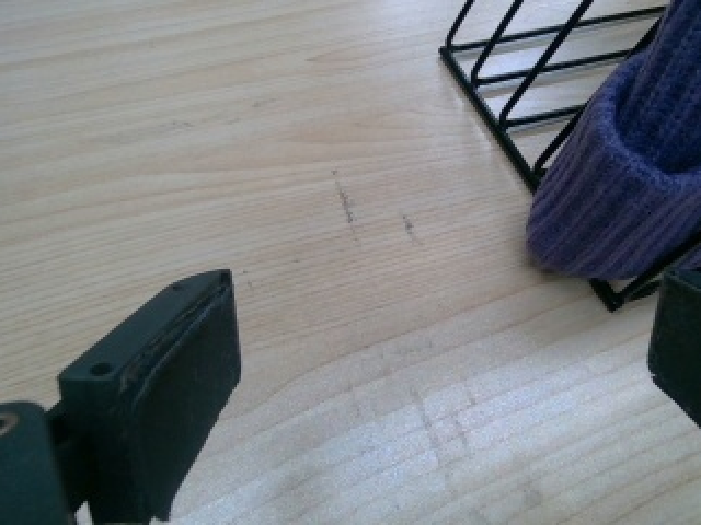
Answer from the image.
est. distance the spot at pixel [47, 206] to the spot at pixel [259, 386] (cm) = 11.9
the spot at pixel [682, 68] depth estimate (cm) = 10.7
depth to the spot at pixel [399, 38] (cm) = 25.1
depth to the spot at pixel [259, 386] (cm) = 15.2
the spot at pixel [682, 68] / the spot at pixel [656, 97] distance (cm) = 0.8
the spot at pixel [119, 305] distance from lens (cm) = 17.1
